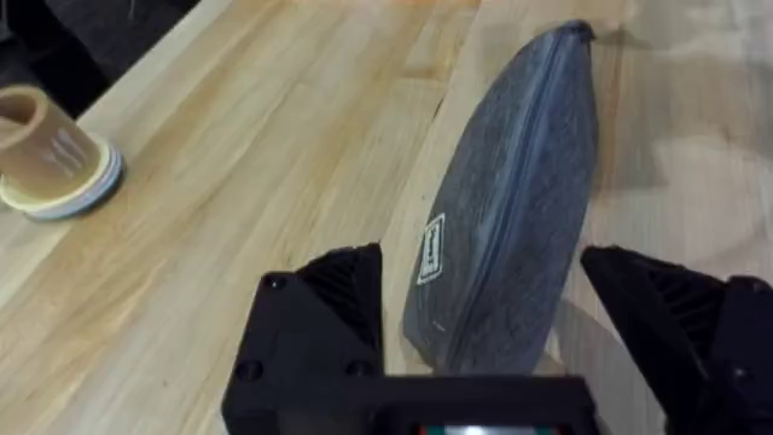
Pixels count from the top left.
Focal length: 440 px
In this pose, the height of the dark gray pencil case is 97 mm.
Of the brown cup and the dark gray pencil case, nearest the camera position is the dark gray pencil case.
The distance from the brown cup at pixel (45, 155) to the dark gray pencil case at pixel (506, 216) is 307 mm.
